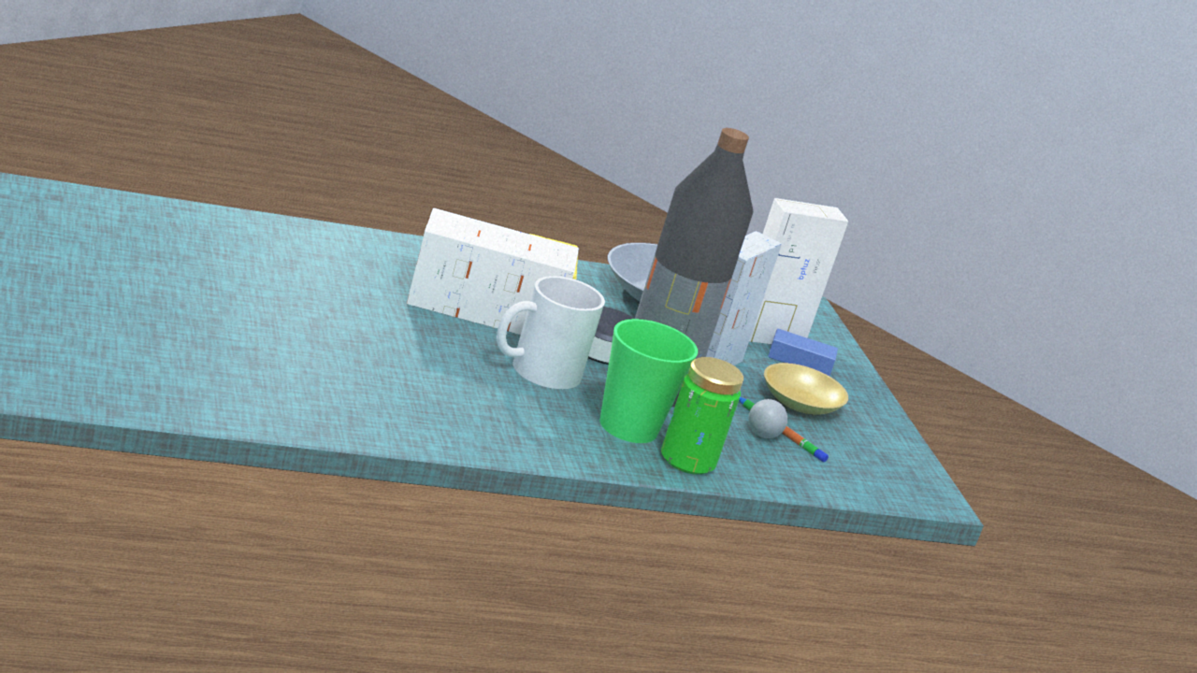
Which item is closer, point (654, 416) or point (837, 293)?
point (654, 416)

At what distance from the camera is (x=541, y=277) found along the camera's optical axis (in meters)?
2.254

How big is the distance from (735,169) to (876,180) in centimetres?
261.1

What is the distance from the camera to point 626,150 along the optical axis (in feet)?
16.701

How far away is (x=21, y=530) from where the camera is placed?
311.5cm

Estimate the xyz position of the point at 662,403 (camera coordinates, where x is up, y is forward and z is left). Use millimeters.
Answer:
(-70, 2107, -67)

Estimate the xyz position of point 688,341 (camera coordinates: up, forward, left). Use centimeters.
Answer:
(-0.5, 213.4, -9.5)

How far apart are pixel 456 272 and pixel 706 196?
0.312 metres

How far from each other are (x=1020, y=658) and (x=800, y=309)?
1.389 metres

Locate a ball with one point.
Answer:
[768,419]

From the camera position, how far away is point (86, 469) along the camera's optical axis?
10.872ft

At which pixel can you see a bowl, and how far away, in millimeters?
(804, 389), 2348 millimeters

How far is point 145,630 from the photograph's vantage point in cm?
297.5

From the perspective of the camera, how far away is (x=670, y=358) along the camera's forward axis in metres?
2.152

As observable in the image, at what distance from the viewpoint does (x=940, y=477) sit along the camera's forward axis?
7.383ft

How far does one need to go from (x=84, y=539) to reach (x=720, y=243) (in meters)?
1.425

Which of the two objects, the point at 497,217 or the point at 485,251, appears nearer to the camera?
the point at 485,251

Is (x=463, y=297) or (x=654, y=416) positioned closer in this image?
(x=654, y=416)

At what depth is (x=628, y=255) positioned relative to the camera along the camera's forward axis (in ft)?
8.243
